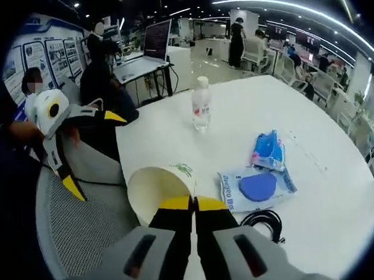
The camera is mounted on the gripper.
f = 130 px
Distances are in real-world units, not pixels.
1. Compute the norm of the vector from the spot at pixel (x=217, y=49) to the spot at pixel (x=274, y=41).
~8.2 feet
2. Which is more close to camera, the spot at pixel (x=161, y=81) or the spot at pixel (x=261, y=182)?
the spot at pixel (x=261, y=182)
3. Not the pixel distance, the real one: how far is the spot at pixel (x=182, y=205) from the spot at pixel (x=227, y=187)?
~0.7 feet
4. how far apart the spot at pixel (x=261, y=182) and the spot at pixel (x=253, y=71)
~10.3 feet
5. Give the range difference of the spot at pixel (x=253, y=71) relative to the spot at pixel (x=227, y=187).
~7.3 feet
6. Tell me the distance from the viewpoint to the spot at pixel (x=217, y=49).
~13.2 feet
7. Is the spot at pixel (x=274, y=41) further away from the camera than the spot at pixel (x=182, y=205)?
yes
